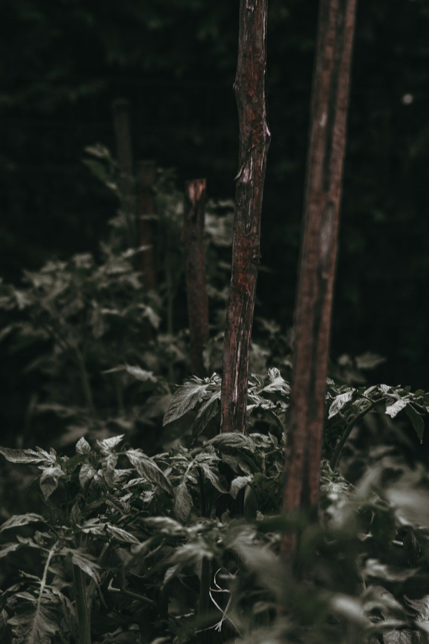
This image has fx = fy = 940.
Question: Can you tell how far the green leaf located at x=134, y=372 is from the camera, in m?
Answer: about 1.664 m

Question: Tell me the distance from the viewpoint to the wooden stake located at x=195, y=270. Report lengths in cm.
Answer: about 166.8 cm

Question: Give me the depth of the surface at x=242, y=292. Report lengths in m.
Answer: about 1.285 m

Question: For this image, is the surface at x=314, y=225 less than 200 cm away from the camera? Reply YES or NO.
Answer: YES

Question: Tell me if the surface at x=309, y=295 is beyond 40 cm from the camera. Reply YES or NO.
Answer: YES

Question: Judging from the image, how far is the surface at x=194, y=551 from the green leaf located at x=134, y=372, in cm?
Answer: about 61.6 cm

